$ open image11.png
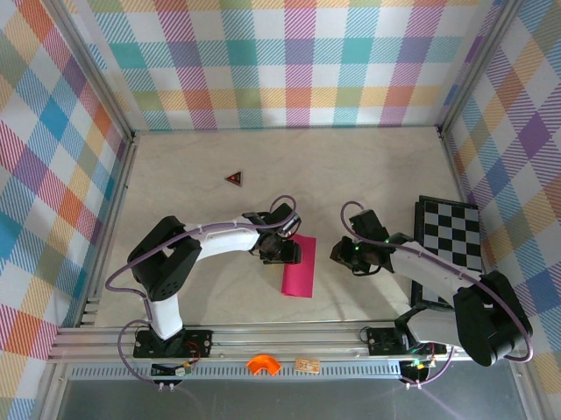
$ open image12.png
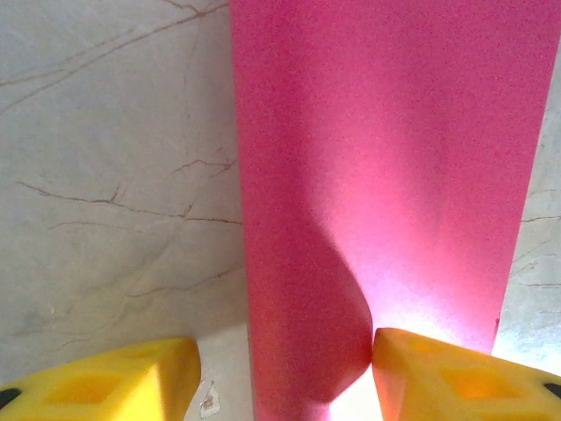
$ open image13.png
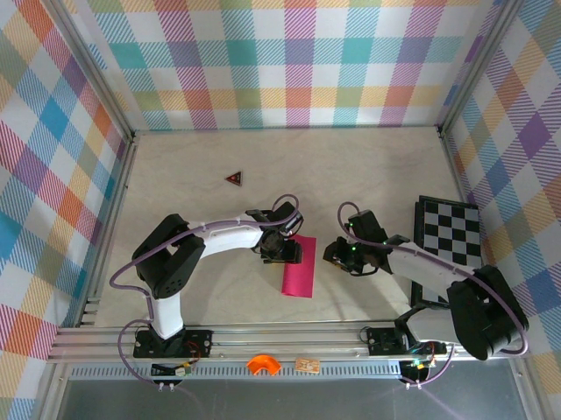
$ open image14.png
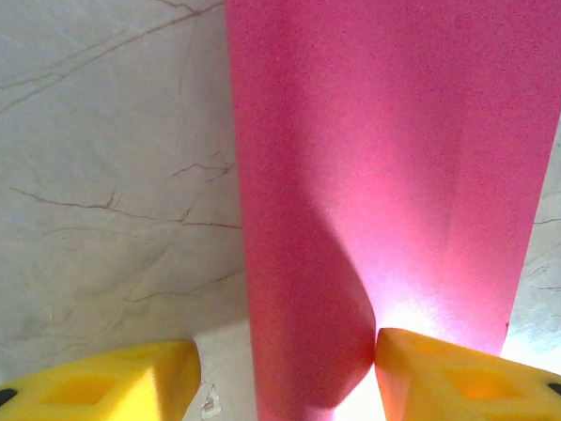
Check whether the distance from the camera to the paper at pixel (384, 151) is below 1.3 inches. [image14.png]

no

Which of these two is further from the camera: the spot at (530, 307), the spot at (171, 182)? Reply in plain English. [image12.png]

It's the spot at (530, 307).

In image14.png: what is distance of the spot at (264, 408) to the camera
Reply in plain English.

It's roughly 3.9 inches from the lens.

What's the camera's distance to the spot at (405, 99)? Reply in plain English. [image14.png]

3.2 inches from the camera.

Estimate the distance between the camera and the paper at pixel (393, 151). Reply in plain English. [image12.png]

I'd estimate 3.3 inches.

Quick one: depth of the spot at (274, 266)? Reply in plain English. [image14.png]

About 3.2 inches from the camera.

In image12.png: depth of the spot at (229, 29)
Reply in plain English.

2.7 inches or so.

